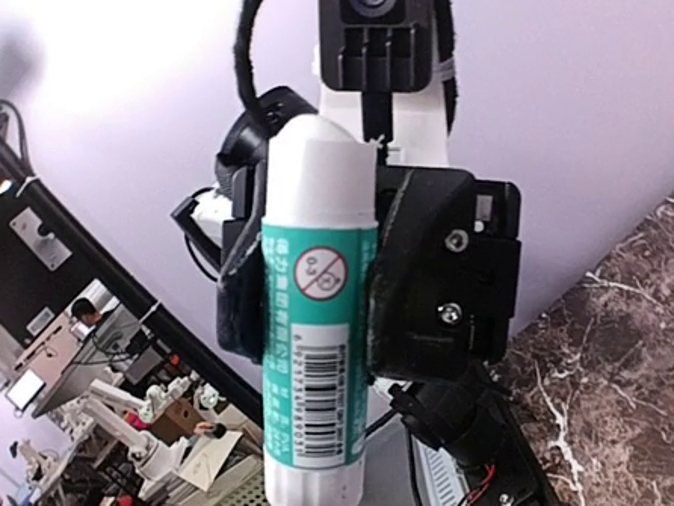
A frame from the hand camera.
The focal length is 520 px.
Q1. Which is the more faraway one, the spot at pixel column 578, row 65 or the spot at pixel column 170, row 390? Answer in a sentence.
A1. Measured from the camera, the farther of the spot at pixel column 578, row 65 and the spot at pixel column 170, row 390 is the spot at pixel column 170, row 390.

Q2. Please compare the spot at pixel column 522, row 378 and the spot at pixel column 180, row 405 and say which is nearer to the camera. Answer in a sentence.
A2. For the spot at pixel column 522, row 378 versus the spot at pixel column 180, row 405, closer to the camera is the spot at pixel column 522, row 378.

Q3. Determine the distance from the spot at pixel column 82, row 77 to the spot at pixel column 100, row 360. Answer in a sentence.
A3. A string stretched from the spot at pixel column 82, row 77 to the spot at pixel column 100, row 360 would measure 51.5 cm.

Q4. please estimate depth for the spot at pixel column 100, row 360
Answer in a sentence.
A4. The range from the camera to the spot at pixel column 100, row 360 is 87.8 cm.

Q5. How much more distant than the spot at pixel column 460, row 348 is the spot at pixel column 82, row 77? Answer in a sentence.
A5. Taking the spot at pixel column 460, row 348 as the reference, the spot at pixel column 82, row 77 is farther away by 46.0 cm.

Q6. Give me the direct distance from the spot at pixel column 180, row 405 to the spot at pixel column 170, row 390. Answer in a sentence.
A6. distance from the spot at pixel column 180, row 405 to the spot at pixel column 170, row 390 is roughly 7.6 cm

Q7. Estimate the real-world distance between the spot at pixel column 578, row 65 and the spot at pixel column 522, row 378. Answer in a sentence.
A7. The distance from the spot at pixel column 578, row 65 to the spot at pixel column 522, row 378 is 42.1 cm.

